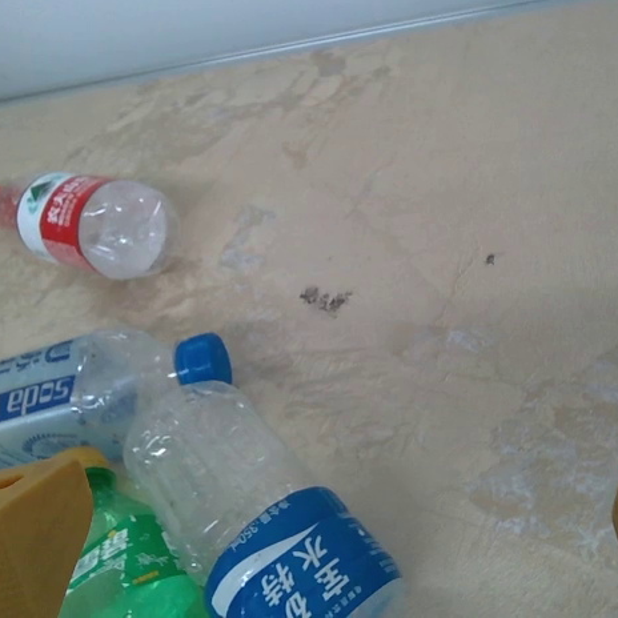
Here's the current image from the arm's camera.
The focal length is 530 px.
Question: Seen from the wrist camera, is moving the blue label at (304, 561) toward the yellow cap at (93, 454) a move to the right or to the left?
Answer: Left

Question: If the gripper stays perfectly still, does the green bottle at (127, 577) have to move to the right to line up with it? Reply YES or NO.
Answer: YES

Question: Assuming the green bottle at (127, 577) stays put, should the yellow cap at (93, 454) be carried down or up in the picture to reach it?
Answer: Down

